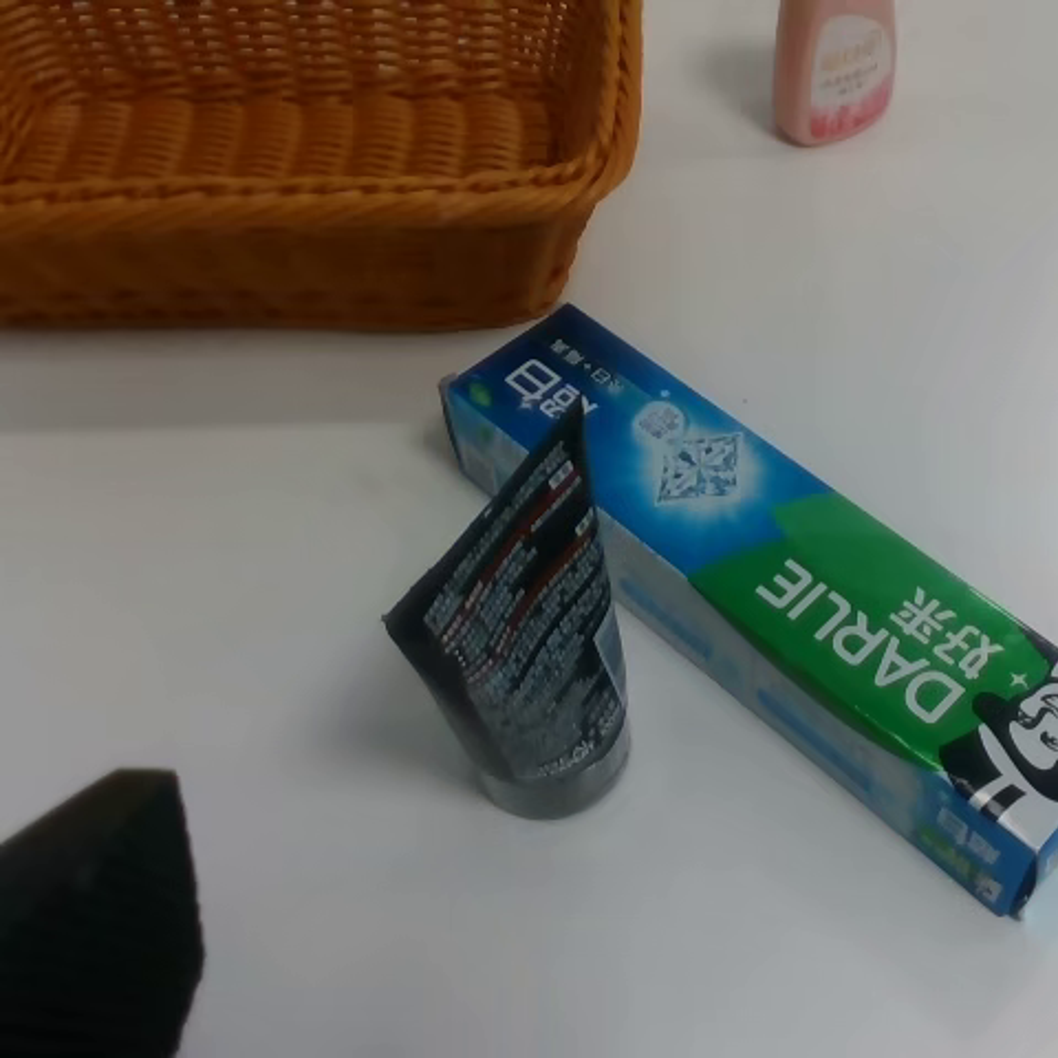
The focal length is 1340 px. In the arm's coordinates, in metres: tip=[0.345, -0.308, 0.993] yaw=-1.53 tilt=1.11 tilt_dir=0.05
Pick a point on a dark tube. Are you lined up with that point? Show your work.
Dark tube: at (530, 640)
Going straight down, the gripper lands: below the image
Error right in the image ≈ -0.043 m
Error up in the image ≈ 0.140 m
Image right, in the arm's axes = (cos(yaw), sin(yaw)) = (cos(-1.53), sin(-1.53)) = (0.041, -0.999)
Image up, in the arm's axes = (-sin(yaw), cos(yaw)) = (0.999, 0.041)
Move = error right × image right + error up × image up = -0.043 × (0.041, -0.999) + 0.140 × (0.999, 0.041) = (0.138, 0.049) m
New position = tip + move = (0.345, -0.308) + (0.138, 0.049) = (0.483, -0.259) m
Distance to move = √(0.138² + 0.049²) = 0.146 m
Lined up (within 0.02 m)? 0.146 ≥ 0.02, so no
